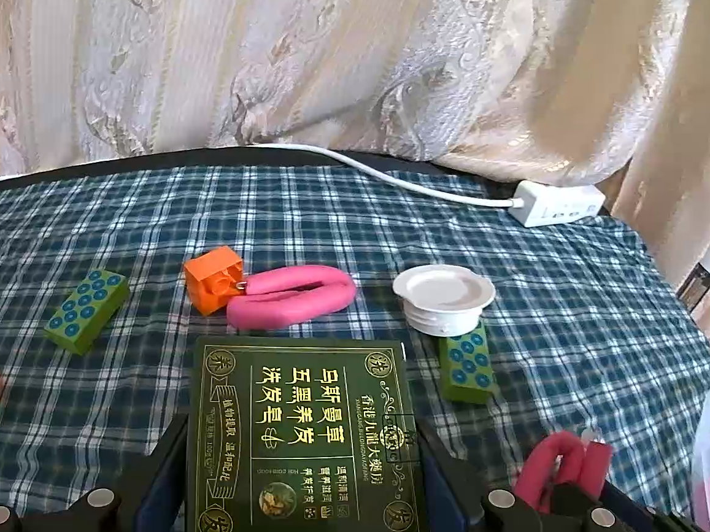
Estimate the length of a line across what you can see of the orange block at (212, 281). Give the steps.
True size ≈ 3.6 cm
Edges: (188, 292), (242, 268)
Size in pixels = √((242 − 188)² + (292 − 268)²) = 59 px
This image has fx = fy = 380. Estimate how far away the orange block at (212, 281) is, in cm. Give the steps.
Depth = focal length × true size / size in pixels = 380 × 3.6 / 59 = 23.2 cm
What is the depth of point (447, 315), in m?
0.21
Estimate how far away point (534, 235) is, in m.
0.34
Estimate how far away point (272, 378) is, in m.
0.10
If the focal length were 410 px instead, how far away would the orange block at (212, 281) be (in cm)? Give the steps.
Depth = focal length × true size / size in pixels = 410 × 3.6 / 59 = 25.0 cm
